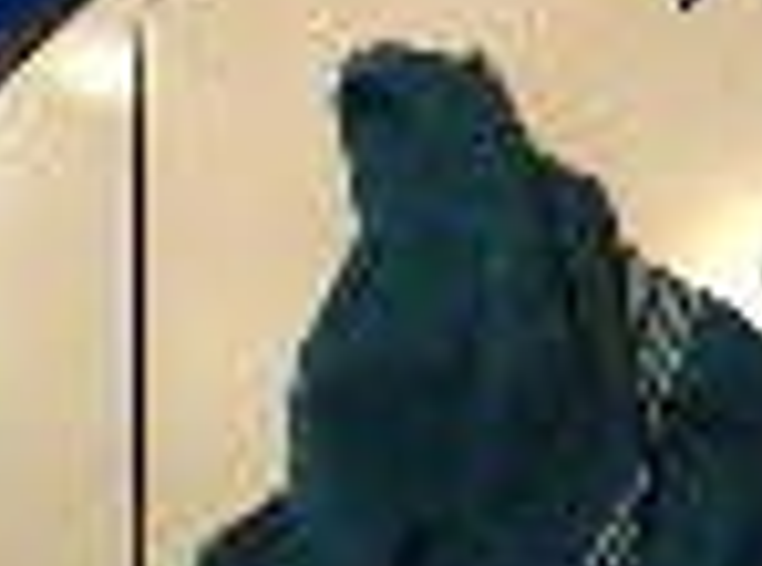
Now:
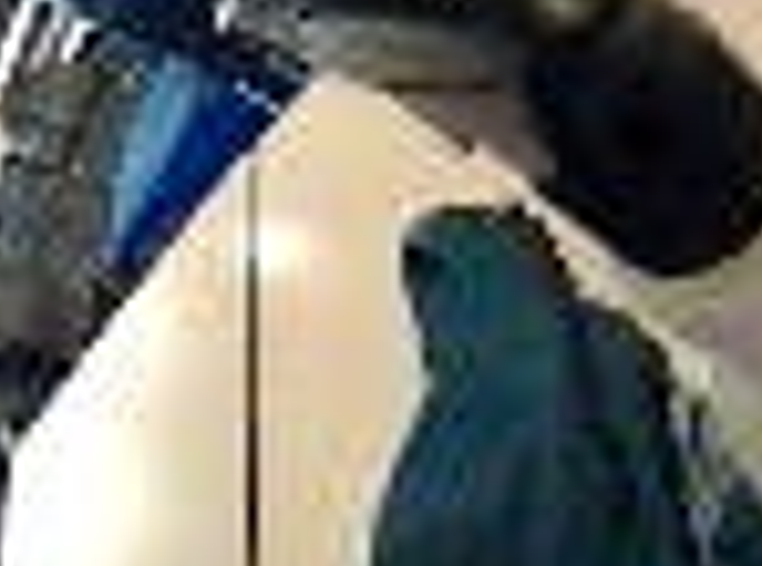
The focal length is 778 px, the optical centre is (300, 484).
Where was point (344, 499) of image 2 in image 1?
[246, 328]
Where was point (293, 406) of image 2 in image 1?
[186, 228]
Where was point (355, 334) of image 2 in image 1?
[265, 160]
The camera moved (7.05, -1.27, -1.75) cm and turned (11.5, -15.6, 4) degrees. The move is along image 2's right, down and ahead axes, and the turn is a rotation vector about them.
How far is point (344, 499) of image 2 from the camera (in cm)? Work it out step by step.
Same point in image 1: (246, 328)
Lens distortion: small
With the camera's turn undone = (246, 328) rotated by (-11.5, 15.6, -4) degrees = (454, 482)
Parallax in x = 454 - 344 = 110 px
Pixels from centre = 454 - 300 = 154 px
Depth = (focal length * move right - pixels from centre * move ahead) / parallax = (778 * 7.05 - 154 * (-1.75)) / 110 = (5484.9 - (-269.5)) / 110 = 5754.4 / 110 = 52.3 cm
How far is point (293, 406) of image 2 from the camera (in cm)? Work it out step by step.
Same point in image 1: (186, 228)
Lens distortion: too large to triangulate
Estimated depth ~ 62.0 cm
